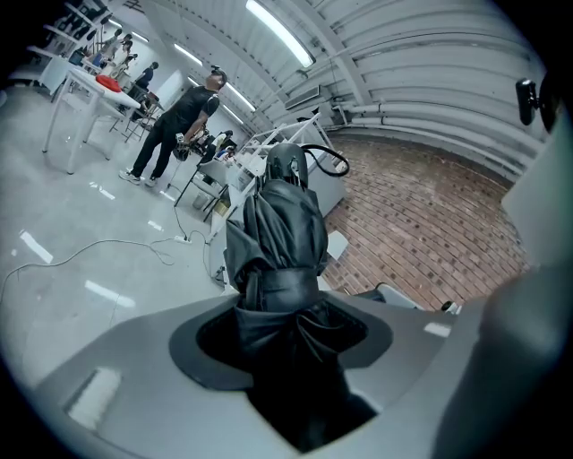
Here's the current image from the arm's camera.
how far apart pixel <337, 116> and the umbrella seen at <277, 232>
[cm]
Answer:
257.3 centimetres
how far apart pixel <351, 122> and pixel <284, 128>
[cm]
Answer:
102.3 centimetres
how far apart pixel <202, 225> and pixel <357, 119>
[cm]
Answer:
261.7 centimetres
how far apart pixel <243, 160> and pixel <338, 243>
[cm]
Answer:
235.2 centimetres
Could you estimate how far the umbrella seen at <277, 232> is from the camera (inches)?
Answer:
Its depth is about 3.9 inches.
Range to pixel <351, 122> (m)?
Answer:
Depth: 1.596 metres.
